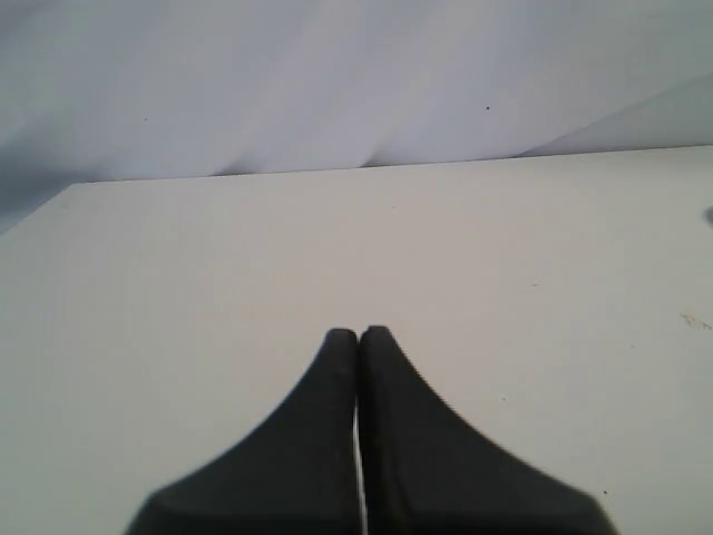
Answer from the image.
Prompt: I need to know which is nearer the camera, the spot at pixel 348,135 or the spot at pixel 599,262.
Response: The spot at pixel 599,262.

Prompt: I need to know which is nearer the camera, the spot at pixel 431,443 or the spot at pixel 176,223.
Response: The spot at pixel 431,443.

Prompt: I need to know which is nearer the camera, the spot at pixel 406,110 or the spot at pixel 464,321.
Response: The spot at pixel 464,321.

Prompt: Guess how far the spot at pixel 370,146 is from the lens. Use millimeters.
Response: 707mm.

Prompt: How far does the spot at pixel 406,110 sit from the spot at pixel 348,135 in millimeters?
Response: 80mm.

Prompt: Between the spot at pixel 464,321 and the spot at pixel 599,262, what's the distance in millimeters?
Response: 142mm.

